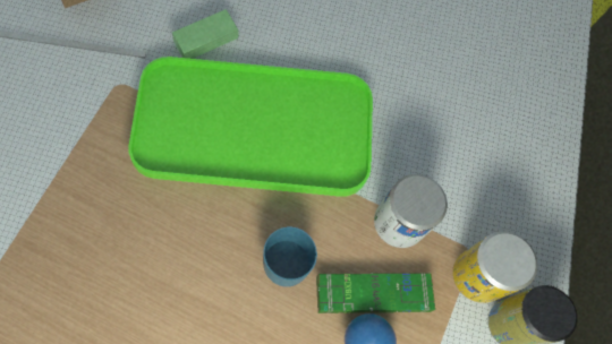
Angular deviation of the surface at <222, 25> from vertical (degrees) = 90
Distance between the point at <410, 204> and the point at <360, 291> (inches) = 5.5
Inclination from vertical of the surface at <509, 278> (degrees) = 90
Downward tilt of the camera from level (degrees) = 70
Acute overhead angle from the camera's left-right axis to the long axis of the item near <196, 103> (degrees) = 4
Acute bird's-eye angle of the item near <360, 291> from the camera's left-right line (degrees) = 2
